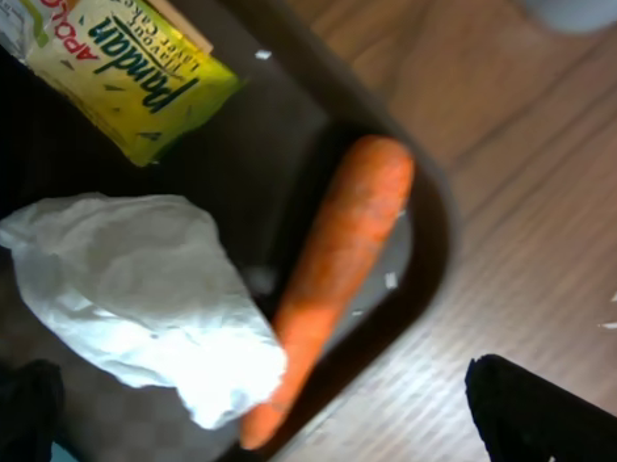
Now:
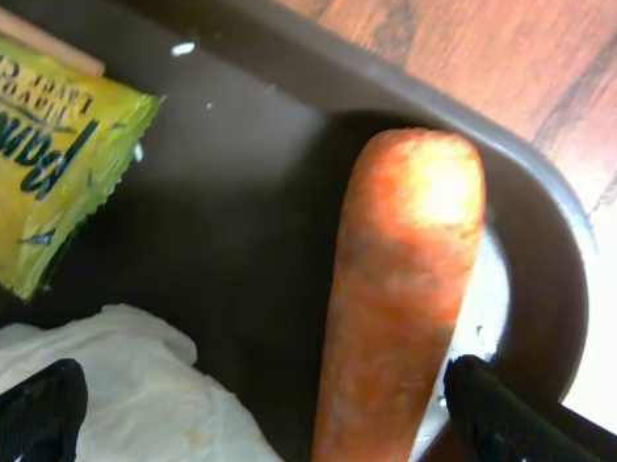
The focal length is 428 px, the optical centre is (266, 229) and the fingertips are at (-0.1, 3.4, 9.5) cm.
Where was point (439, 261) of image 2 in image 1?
[382, 206]
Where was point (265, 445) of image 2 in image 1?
[251, 297]
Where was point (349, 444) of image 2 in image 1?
[302, 303]
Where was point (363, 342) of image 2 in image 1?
[328, 244]
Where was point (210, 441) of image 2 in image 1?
[218, 289]
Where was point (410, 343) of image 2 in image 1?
[355, 249]
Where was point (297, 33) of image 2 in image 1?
[336, 68]
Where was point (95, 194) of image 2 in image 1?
[191, 121]
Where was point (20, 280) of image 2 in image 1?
[135, 155]
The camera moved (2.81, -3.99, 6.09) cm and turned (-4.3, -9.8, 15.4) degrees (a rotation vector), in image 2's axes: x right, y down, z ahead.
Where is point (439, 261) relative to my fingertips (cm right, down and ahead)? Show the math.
In image 1: (382, 206)
Lens distortion: small
Corrected for the turn = (382, 206) rotated by (4.3, 9.8, -15.4) degrees = (450, 129)
Disparity in y = 129 - 261 = -132 px
Pixels from centre = 129 - 229 = -100 px
Depth = (focal length * move down - pixels from centre * move ahead) / disparity = (428 * (-3.99) - (-100) * 6.09) / (-132) = (-1707.72 - (-609)) / (-132) = -1098.72 / (-132) = 8.3 cm
Right of the camera = (x - centre x) * depth / focal length = (439 - 266) * 8.3 / 428 = 3.4 cm
Down from the camera = (y - centre y) * depth / focal length = (261 - 229) * 8.3 / 428 = 0.6 cm
From the fingertips = (right, down, depth) - fingertips = (3.4, 0.6, 8.3) - (-0.1, 3.4, 9.5) = (3.5, -2.8, -1.2) cm
Would the fingertips close on that exact spot? no
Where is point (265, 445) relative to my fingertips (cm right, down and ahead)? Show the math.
In image 1: (251, 297)
Lens distortion: small
Corrected for the turn = (251, 297) rotated by (4.3, 9.8, -15.4) degrees = (338, 257)
Disparity in y = 257 - 445 = -188 px
Pixels from centre = 257 - 229 = 28 px
Depth = (focal length * move down - pixels from centre * move ahead) / disparity = (428 * (-3.99) - 28 * 6.09) / (-188) = (-1707.72 - 170.52) / (-188) = -1878.24 / (-188) = 10.0 cm
Right of the camera = (x - centre x) * depth / focal length = (265 - 266) * 10.0 / 428 = 0.0 cm
Down from the camera = (y - centre y) * depth / focal length = (445 - 229) * 10.0 / 428 = 5.0 cm
From the fingertips = (right, down, depth) - fingertips = (0.0, 5.0, 10.0) - (-0.1, 3.4, 9.5) = (0.1, 1.6, 0.5) cm
Would the fingertips close on that exact spot? maybe
